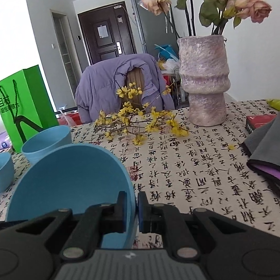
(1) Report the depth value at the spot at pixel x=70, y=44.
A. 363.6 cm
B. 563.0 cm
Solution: A
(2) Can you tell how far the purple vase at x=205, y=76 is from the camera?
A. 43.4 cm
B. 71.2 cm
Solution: A
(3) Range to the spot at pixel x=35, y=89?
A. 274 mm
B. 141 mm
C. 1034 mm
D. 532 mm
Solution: D
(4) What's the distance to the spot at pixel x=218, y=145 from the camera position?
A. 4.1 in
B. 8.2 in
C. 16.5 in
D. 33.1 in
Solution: C
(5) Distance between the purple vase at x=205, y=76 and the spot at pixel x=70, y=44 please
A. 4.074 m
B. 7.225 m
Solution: A
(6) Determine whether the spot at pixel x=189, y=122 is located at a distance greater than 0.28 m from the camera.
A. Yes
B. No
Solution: A
